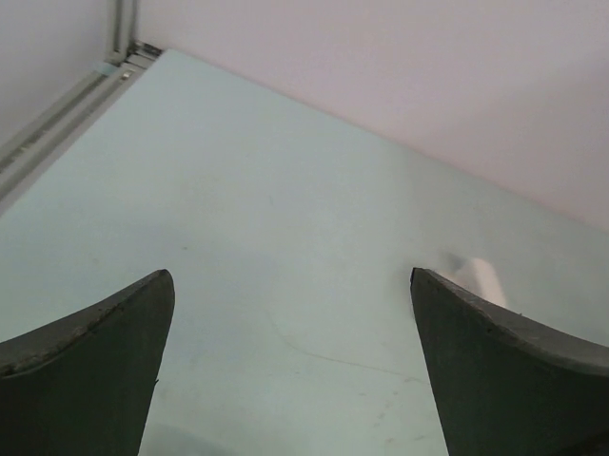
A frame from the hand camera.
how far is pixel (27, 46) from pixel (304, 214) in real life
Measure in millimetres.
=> Roughly 327 mm.
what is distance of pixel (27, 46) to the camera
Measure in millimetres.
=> Roughly 396 mm.
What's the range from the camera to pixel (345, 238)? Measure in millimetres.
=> Roughly 454 mm.
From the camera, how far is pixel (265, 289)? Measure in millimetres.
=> Roughly 368 mm.
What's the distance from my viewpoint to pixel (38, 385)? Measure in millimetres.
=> Roughly 70 mm.
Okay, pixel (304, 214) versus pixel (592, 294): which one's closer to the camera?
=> Pixel (304, 214).
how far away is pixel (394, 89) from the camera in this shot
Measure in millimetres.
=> Roughly 583 mm.
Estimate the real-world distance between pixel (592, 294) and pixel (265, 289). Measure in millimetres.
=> Roughly 479 mm.
